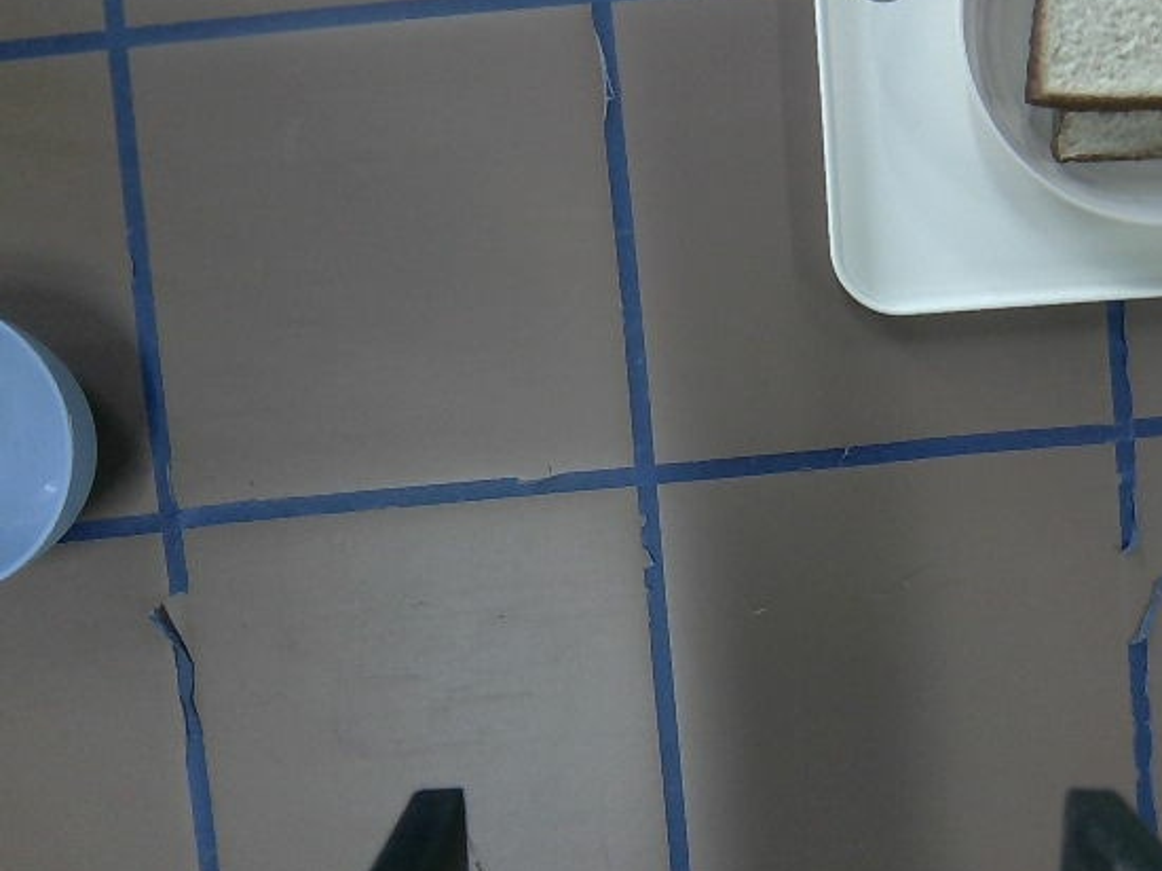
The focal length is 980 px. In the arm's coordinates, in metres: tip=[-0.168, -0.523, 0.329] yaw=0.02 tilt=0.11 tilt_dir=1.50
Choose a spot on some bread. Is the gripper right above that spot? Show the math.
Bread: pixel (1137, 30)
Where the gripper would land: (707, 574)
Error right in the image ≈ 0.200 m
Error up in the image ≈ 0.248 m
Image right, in the arm's axes = (cos(yaw), sin(yaw)) = (cos(0.02), sin(0.02)) = (1.000, 0.020)
Image up, in the arm's axes = (-sin(yaw), cos(yaw)) = (-0.020, 1.000)
Move = error right × image right + error up × image up = 0.200 × (1.000, 0.020) + 0.248 × (-0.020, 1.000) = (0.195, 0.252) m
Goal = tip + move = (-0.168, -0.523) + (0.195, 0.252) = (0.027, -0.271) m
Length of the move = √(0.195² + 0.252²) = 0.319 m
Lined up (within 0.02 m)? 0.319 ≥ 0.02, so no
